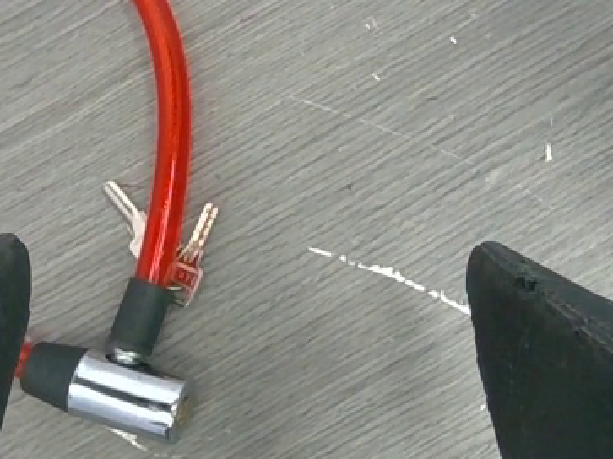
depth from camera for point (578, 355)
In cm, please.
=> 10.2 centimetres
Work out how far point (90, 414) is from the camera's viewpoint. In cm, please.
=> 25.4 centimetres
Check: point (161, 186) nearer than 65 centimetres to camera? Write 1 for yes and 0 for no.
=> 1
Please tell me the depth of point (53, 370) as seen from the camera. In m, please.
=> 0.256 metres
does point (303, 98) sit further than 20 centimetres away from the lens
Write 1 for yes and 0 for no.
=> 1
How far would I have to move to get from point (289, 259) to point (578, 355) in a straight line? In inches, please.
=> 7.2 inches
